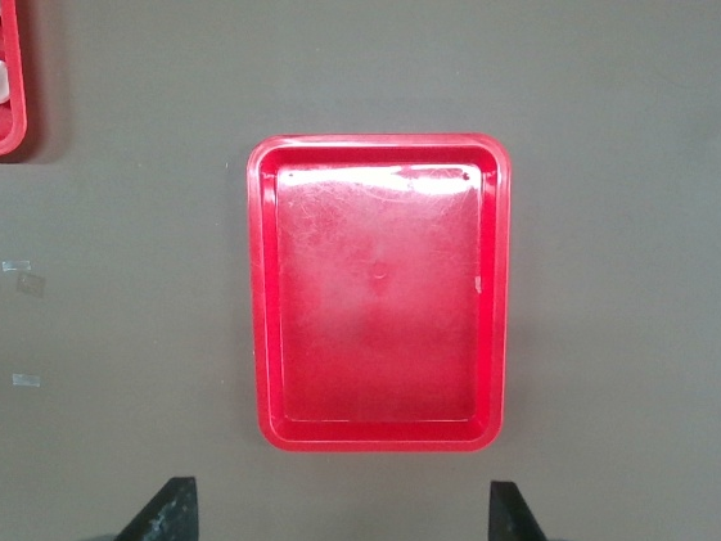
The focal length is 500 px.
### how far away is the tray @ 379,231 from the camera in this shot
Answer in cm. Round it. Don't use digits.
fifty-four centimetres

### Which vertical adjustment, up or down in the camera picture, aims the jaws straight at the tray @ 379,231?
up

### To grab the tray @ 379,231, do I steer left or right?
right

